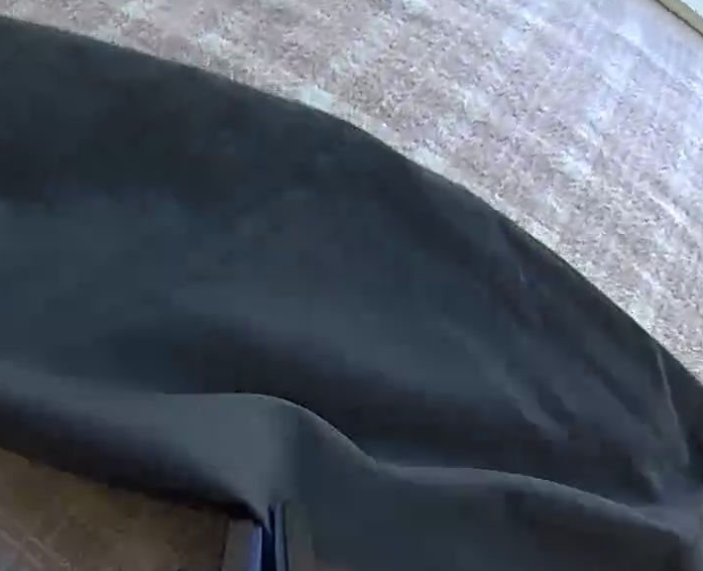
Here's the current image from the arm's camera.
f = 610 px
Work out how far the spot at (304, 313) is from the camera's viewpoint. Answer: 18 centimetres
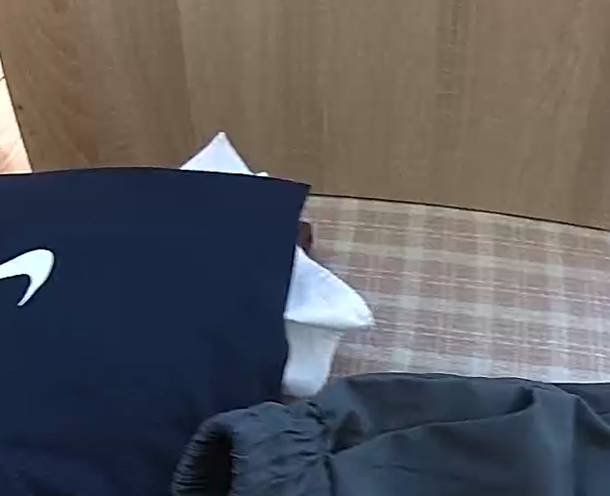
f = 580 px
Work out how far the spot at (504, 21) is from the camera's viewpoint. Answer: 31 centimetres
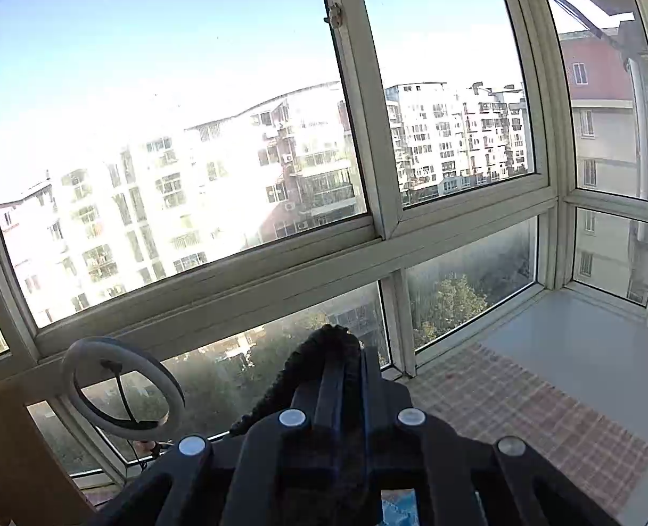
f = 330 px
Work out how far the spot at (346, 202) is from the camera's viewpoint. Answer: 75 centimetres
